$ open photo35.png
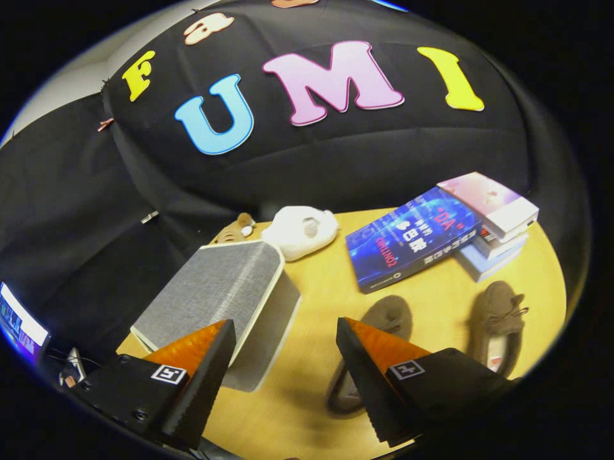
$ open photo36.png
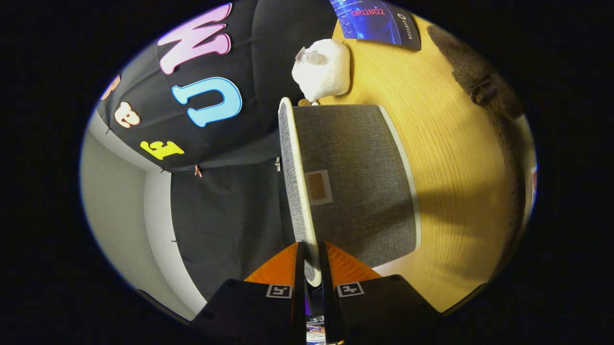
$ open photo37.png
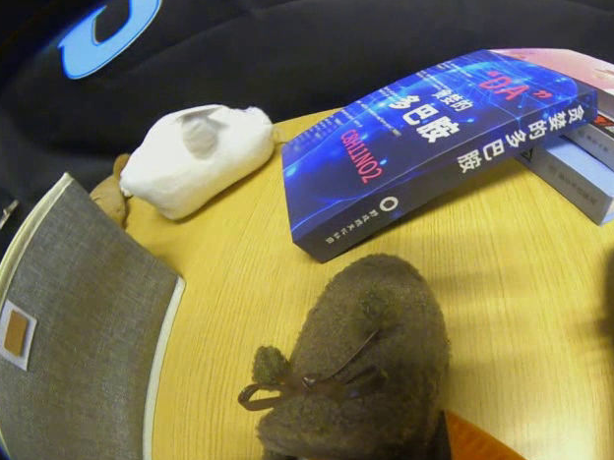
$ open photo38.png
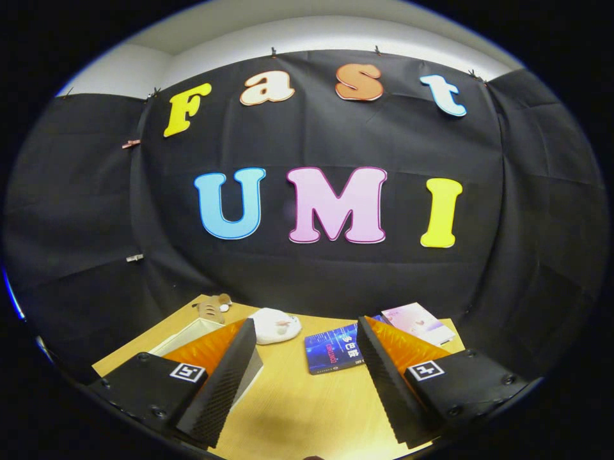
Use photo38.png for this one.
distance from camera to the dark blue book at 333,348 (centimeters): 52
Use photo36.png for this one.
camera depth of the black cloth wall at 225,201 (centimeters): 104
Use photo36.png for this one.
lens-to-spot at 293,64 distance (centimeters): 44
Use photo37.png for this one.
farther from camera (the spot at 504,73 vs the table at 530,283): spot at 504,73
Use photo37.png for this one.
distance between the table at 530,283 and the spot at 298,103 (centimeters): 54
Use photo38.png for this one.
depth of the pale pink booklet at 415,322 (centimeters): 54
